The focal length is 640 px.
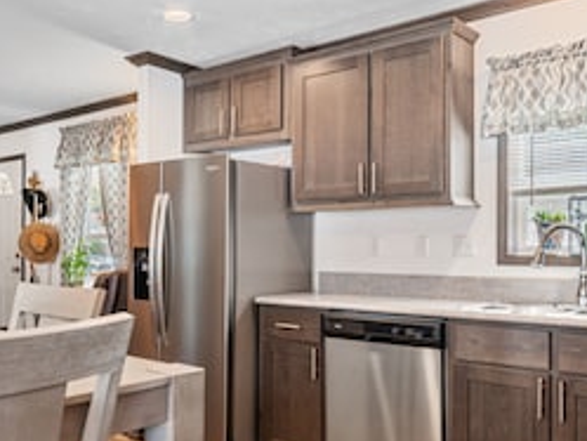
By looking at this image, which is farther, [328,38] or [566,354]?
[328,38]

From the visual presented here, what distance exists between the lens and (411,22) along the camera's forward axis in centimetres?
355

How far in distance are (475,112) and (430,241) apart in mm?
729

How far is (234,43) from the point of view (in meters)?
3.95

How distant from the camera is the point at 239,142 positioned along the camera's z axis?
4.11 meters

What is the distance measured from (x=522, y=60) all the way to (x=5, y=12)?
275 centimetres

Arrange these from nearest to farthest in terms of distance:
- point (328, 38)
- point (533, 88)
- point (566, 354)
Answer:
1. point (566, 354)
2. point (533, 88)
3. point (328, 38)

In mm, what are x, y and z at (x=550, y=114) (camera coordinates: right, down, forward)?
(1227, -503, 3106)

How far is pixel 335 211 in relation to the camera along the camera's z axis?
3.79 metres

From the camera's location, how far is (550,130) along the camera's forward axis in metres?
3.17

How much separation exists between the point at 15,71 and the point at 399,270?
317 centimetres

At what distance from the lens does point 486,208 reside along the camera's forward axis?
3.37 m

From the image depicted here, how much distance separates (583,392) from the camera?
2468 mm

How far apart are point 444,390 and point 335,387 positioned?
1.90ft

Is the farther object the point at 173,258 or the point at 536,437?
the point at 173,258

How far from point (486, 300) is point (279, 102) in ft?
5.57

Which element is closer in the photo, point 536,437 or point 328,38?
point 536,437

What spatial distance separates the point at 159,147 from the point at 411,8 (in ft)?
5.97

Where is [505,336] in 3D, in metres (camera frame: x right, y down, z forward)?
(0.89, 0.49, 2.68)

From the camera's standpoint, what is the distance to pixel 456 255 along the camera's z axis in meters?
3.45

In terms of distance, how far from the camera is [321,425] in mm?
3243

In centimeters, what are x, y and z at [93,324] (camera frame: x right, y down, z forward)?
(-35, 18, 109)

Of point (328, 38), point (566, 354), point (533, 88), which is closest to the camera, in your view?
point (566, 354)
